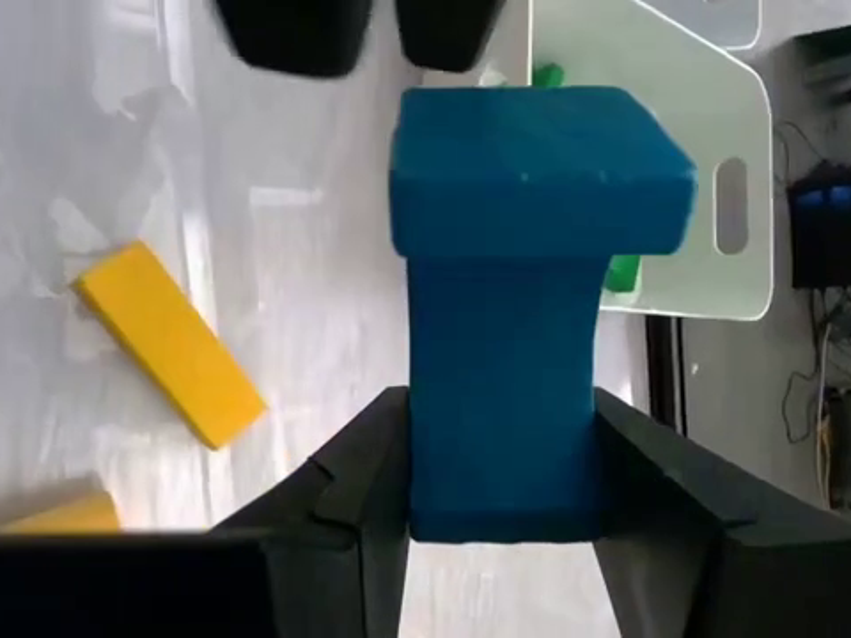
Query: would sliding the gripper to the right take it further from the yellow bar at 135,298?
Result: Yep.
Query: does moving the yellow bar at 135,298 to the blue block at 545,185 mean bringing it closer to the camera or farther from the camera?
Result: closer
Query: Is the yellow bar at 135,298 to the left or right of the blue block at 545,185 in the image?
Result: left
